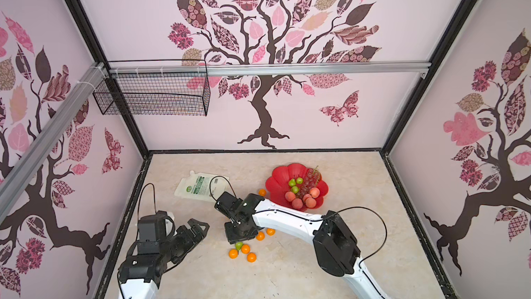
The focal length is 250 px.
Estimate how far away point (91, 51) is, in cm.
85.5
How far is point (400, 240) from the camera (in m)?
0.948
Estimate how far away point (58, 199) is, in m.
0.729
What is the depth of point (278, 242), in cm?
93.8
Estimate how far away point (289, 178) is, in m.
1.112
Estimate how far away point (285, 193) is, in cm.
103.5
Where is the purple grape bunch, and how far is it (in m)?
(313, 176), 1.058 m
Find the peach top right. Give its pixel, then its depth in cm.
(314, 192), 102.8 cm
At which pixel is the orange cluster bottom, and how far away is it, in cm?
(251, 257), 88.4 cm
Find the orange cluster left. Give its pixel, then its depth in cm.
(233, 253), 89.1 cm
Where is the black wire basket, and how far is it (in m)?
(127, 87), 0.955 m
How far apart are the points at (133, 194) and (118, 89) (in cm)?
44.9
